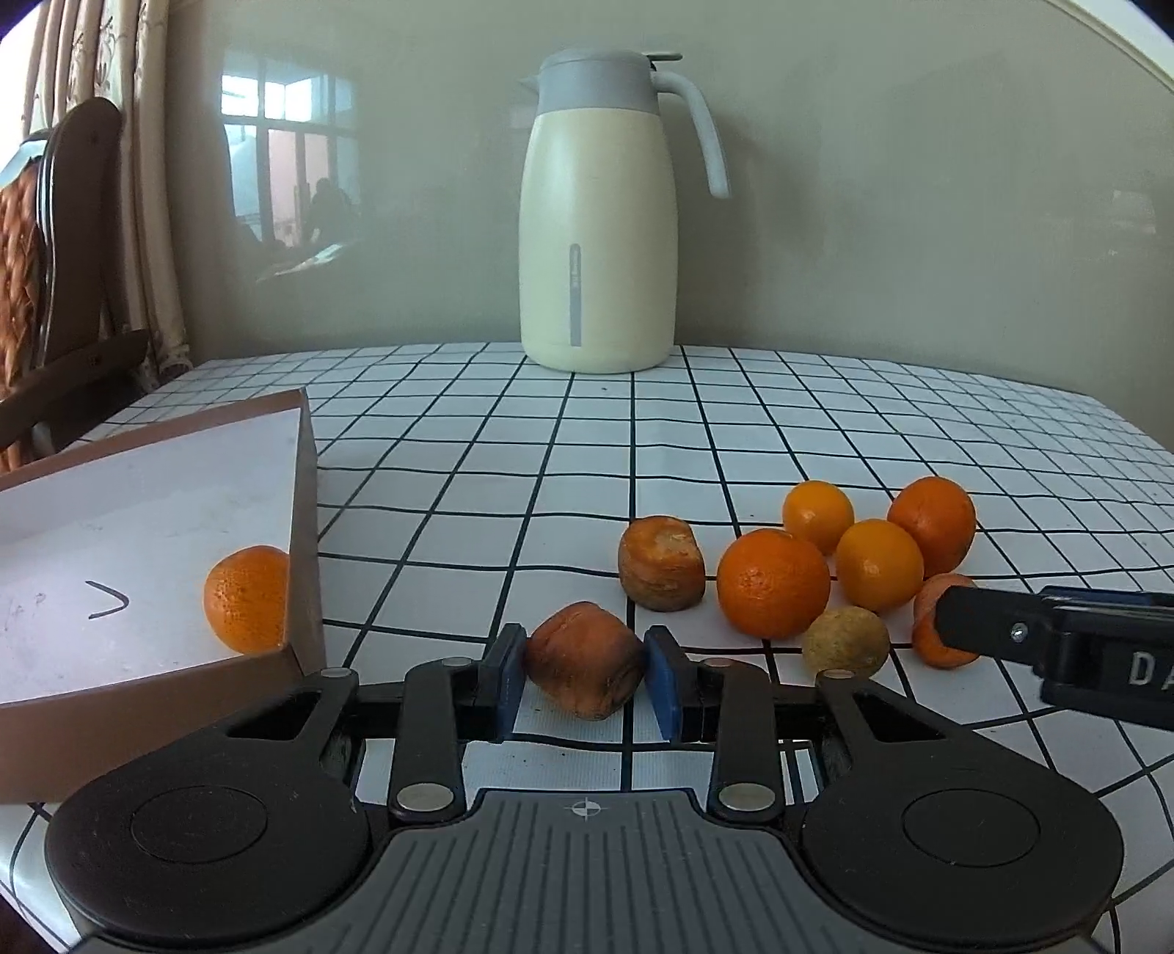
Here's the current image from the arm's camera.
The cream thermos jug is the target; the vertical direction the brown fruit at (x=585, y=657) needs to travel in the image is up.
The cardboard box at (x=128, y=518), when compared with the brown fruit at (x=585, y=657) in the photo, sits on the left.
Toward the cardboard box at (x=128, y=518), the cream thermos jug at (x=596, y=220) needs a camera-frame move of 27.1 centimeters left, 21.9 centimeters down and 13.4 centimeters back.
The depth of the brown fruit at (x=585, y=657) relative to the cardboard box at (x=128, y=518), from the camera's perspective: closer.
